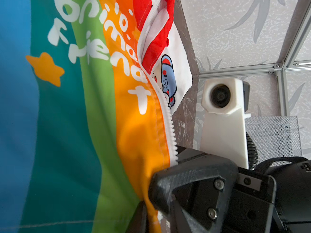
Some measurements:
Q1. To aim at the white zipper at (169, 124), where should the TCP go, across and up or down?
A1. 0.4 inches right, then 1.3 inches up

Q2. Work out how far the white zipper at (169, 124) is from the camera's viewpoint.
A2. 4.5 inches

